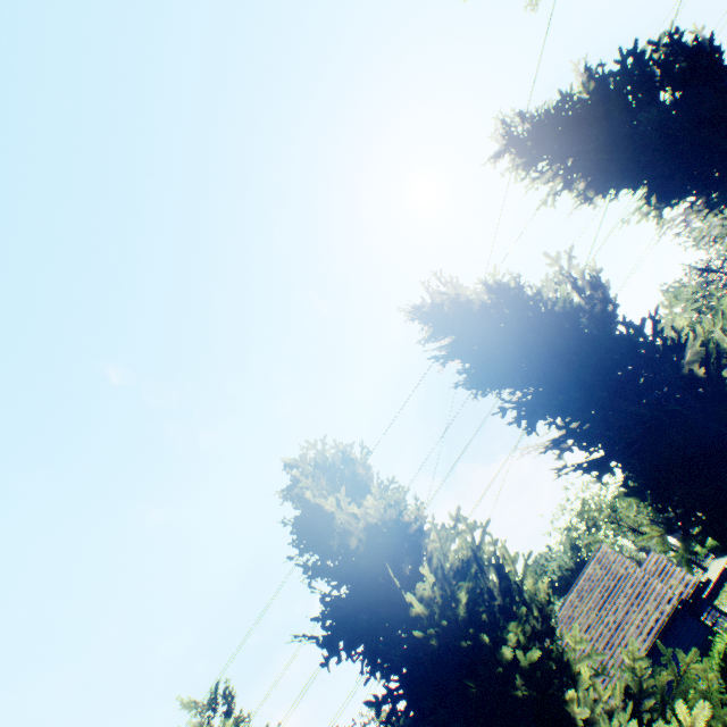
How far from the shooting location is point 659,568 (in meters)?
20.9

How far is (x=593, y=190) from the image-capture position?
855 cm

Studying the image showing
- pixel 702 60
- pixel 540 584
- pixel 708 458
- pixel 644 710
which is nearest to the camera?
pixel 644 710

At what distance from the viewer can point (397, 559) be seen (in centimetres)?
709

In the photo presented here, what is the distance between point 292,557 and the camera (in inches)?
320

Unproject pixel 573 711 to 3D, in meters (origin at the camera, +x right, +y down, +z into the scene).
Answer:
(2.59, 4.30, 4.48)

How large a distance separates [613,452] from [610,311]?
8.98 feet

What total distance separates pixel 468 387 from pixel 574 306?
2.73m

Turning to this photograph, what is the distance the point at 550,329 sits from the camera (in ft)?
20.1

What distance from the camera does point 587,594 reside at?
2380 centimetres

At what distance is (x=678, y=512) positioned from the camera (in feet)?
18.8

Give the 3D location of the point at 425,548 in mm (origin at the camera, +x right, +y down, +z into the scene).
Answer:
(1186, 3537, 6965)

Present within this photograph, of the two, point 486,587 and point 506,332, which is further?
point 506,332

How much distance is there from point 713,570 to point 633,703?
2715 inches

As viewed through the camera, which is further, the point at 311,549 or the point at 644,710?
the point at 311,549

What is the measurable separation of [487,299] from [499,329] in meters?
0.80

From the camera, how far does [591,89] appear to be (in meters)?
8.30

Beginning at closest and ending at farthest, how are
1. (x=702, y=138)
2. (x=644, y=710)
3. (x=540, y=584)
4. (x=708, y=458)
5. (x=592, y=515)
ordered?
(x=644, y=710), (x=708, y=458), (x=540, y=584), (x=702, y=138), (x=592, y=515)

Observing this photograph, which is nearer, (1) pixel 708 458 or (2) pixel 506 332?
(1) pixel 708 458

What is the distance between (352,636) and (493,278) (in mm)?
7509

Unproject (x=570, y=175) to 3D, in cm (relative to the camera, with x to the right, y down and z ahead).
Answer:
(521, -472, 913)

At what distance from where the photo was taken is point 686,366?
19.2 ft

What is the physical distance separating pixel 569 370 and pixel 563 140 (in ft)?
20.4
